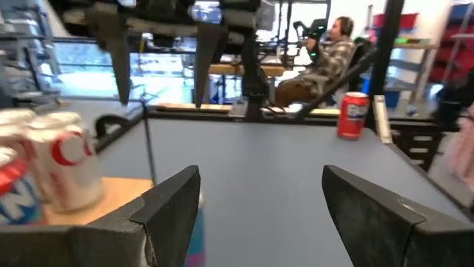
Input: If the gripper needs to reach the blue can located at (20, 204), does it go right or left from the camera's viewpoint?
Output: Left
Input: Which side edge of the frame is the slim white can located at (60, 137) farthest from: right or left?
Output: Right
